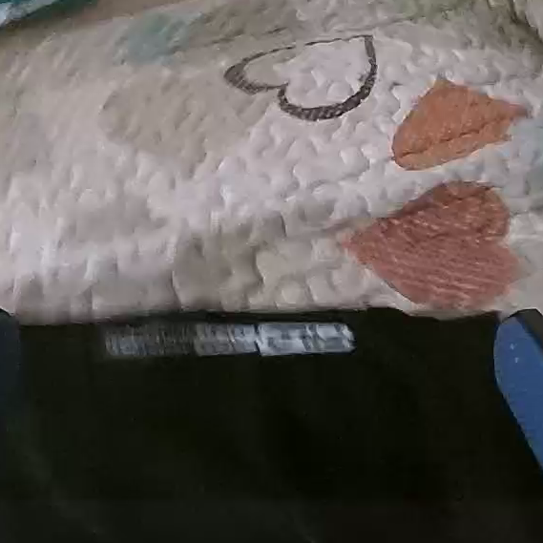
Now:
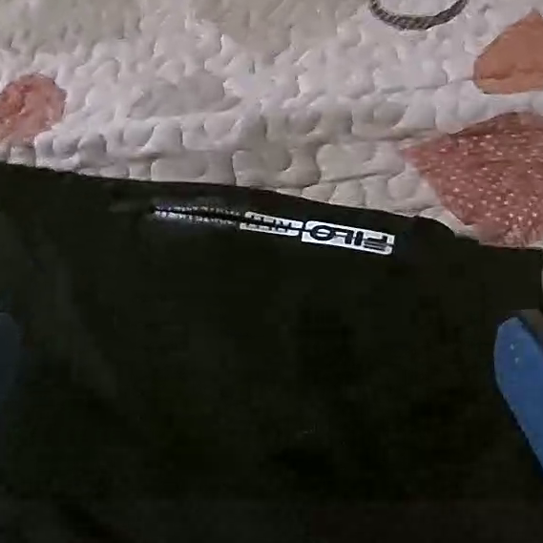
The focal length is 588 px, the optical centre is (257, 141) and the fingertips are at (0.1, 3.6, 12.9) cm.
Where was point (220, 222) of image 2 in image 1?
[174, 348]
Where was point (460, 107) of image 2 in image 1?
[388, 190]
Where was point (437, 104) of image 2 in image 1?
[365, 191]
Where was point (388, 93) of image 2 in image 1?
[314, 188]
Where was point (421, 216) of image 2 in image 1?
[372, 305]
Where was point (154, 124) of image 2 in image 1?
[86, 255]
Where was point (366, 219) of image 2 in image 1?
[318, 317]
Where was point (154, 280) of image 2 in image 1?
[113, 415]
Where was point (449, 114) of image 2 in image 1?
[378, 198]
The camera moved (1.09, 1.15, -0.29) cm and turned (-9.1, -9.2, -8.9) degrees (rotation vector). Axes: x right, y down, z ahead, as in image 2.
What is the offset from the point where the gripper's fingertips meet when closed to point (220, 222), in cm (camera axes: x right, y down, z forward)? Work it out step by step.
Match in image 1: (174, 348)
Lens distortion: too large to triangulate
Depth by eye ≈ 30.3 cm
Right of the camera = (x - centre x) · depth / focal length = (220 - 257) · 30.3 / 588 = -1.9 cm
Down from the camera = (y - centre y) · depth / focal length = (222 - 141) · 30.3 / 588 = 4.2 cm
Offset = (right, down, depth) - fingertips = (-1.9, 4.2, 30.3) - (0.1, 3.6, 12.9) = (-2.0, 0.6, 17.4) cm
Between the fingers? no
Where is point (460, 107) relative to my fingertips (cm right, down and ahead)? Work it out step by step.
Match in image 1: (388, 190)
Lens distortion: too large to triangulate
Depth by eye ≈ 32.1 cm
Right of the camera ≈ 11.6 cm
Down from the camera ≈ -2.0 cm
Offset = (right, down, depth) - fingertips = (11.6, -2.0, 32.1) - (0.1, 3.6, 12.9) = (11.5, -5.6, 19.2) cm
Between the fingers? no
